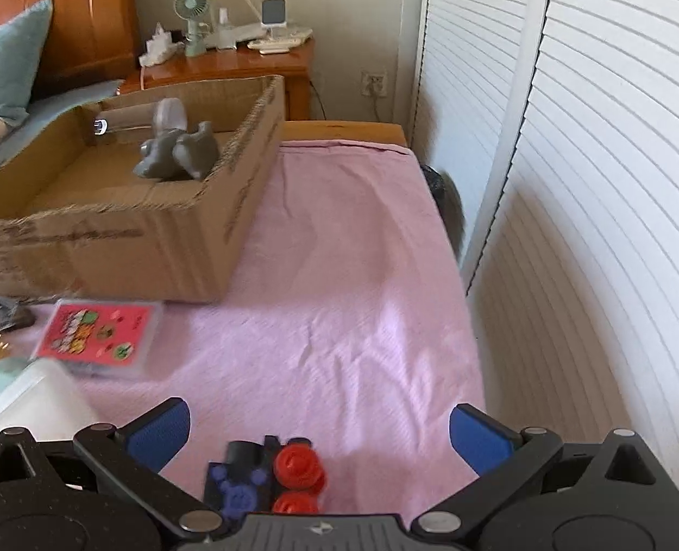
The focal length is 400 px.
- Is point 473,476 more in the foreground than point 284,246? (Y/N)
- Y
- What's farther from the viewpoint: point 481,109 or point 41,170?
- point 481,109
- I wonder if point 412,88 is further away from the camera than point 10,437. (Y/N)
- Y
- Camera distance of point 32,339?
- 22.5 cm
